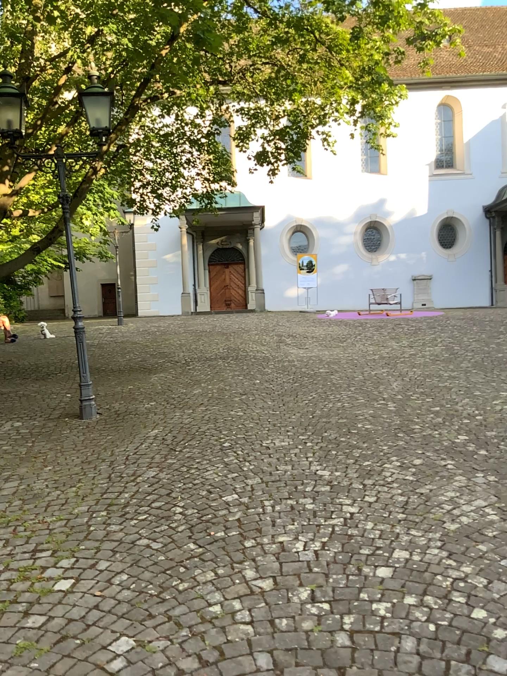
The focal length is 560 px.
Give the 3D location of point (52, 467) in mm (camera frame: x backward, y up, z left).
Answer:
(-4344, -1059, 1545)

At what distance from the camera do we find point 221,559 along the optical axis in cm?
263

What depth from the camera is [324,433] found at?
465 centimetres

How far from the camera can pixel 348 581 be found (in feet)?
7.76

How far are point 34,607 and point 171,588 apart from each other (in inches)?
22.4

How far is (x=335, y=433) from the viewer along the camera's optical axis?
4.63m

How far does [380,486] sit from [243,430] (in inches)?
67.0

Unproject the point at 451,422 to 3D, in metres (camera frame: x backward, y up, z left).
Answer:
(-4.64, -0.76, -1.65)

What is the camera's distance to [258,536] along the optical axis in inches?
112

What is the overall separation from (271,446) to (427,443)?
3.82ft

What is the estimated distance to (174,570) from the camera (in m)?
2.57

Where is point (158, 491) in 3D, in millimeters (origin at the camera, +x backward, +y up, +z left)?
(-3600, -1030, 603)

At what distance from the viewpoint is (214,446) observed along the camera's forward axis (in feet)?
14.7

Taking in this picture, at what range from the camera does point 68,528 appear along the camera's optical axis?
124 inches

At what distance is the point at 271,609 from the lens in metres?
2.21

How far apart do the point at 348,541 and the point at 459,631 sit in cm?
78
